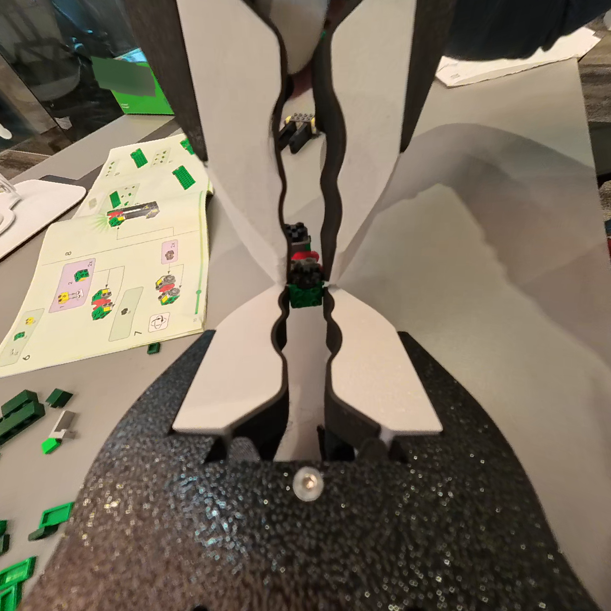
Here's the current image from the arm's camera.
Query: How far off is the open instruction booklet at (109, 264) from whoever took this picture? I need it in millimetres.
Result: 250 mm from the camera.
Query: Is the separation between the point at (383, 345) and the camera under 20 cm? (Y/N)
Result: Y
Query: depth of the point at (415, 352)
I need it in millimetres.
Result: I'd estimate 86 mm.
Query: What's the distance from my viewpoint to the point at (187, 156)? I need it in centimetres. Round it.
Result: Looks like 37 cm.
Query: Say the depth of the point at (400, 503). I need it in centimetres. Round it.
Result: 5 cm or so.
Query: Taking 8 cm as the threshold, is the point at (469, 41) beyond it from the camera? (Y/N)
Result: Y
